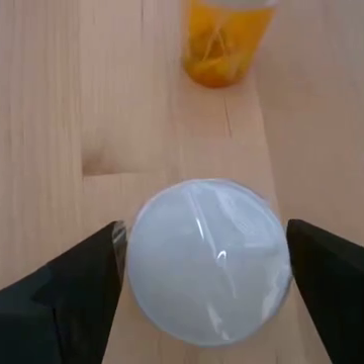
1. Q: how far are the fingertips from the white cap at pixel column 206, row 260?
21 mm
